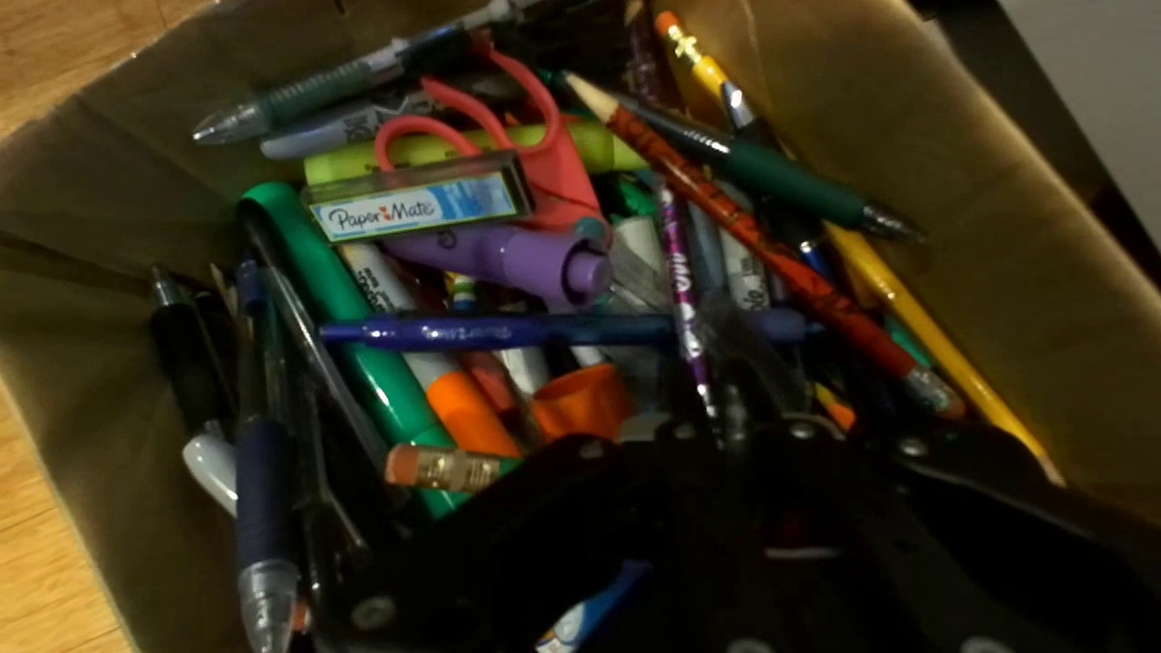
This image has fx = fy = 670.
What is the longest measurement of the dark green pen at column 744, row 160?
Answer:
7.7 cm, roughly.
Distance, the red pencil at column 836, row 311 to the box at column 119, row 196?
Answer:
I get 19.0 cm.
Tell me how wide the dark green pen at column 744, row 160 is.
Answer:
Something like 1.3 cm.
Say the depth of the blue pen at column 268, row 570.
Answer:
It's about 12.6 cm away.
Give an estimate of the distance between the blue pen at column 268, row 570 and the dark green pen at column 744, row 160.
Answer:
Just about 15.0 cm.
